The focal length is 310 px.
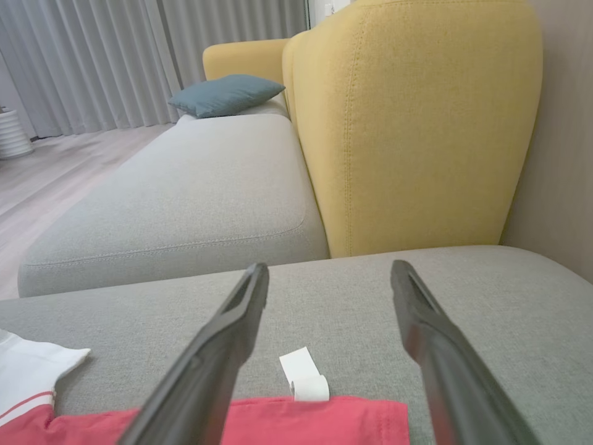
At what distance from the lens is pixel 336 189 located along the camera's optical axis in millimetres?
492

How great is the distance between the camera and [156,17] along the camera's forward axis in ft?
10.111

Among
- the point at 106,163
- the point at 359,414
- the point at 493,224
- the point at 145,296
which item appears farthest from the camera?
the point at 106,163

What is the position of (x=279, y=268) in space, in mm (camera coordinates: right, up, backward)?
(-22, -62, -407)

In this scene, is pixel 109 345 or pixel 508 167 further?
pixel 508 167

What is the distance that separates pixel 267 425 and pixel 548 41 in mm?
591

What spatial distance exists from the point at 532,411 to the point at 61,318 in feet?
1.502

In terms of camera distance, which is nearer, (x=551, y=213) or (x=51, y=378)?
(x=51, y=378)

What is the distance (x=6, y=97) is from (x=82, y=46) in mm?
856

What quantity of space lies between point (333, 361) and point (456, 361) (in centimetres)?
20.0

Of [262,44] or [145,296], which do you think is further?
[262,44]

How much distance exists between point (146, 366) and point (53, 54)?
4043 millimetres

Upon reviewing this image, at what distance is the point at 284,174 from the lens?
758 mm

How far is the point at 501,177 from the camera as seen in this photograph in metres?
0.446

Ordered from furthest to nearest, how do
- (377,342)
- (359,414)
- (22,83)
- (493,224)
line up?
(22,83), (493,224), (377,342), (359,414)

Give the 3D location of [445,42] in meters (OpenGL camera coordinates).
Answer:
(0.179, 0.217, -0.365)

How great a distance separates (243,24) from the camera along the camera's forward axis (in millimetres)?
3167

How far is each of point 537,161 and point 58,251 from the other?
80.8cm

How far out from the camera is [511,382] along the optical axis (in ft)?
0.692

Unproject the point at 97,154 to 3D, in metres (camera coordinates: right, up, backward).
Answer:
(-1.581, 0.541, -2.608)

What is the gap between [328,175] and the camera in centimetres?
50.8

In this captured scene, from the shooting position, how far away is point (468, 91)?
385 mm

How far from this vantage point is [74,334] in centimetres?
31.8
